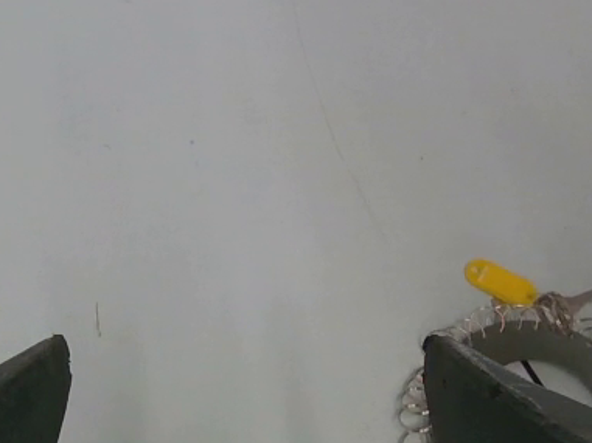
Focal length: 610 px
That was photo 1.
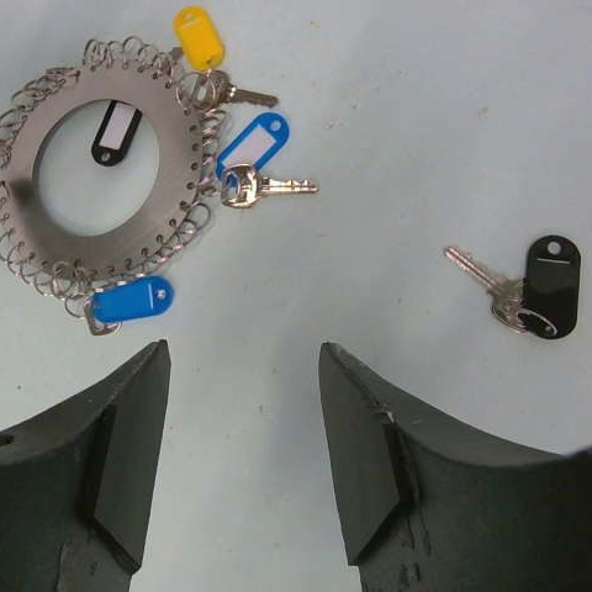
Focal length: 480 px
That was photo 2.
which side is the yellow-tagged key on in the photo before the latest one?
right
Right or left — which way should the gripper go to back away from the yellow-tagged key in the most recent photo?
right
